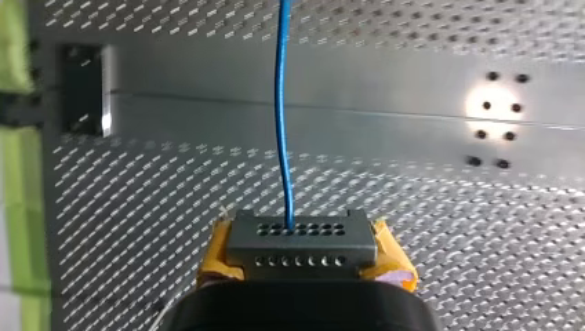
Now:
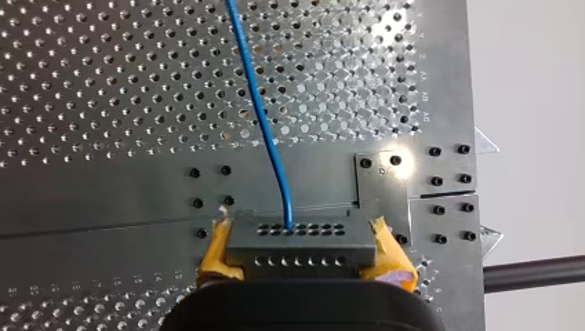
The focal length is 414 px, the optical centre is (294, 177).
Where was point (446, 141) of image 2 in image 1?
out of view
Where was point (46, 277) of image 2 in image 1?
[335, 149]
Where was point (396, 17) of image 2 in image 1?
out of view
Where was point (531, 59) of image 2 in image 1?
out of view
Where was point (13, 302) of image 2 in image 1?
[302, 165]
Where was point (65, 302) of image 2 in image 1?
[345, 173]
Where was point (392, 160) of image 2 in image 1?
out of view
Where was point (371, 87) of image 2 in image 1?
out of view
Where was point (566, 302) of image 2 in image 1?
out of view
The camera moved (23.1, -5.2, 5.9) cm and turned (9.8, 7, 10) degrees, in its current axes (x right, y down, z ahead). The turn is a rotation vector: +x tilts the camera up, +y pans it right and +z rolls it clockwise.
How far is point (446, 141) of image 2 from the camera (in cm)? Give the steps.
Same point in image 1: out of view, so can't triangulate
Depth ≈ 42.3 cm
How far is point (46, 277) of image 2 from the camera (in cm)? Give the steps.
Same point in image 1: (335, 149)
Lens distortion: small
Without the rotation = (335, 149) rotated by (-9.8, -7, -10) degrees = (285, 217)
Disparity in x = 285 - 46 = 239 px
Pixels from centre = 285 - 294 = -9 px
Depth = (focal length · move right - pixels from centre · move ahead) / disparity = (414 · 23.1 - (-9) · 5.9) / 239 = (9563.4 - (-53.1)) / 239 = 9616.5 / 239 = 40.2 cm
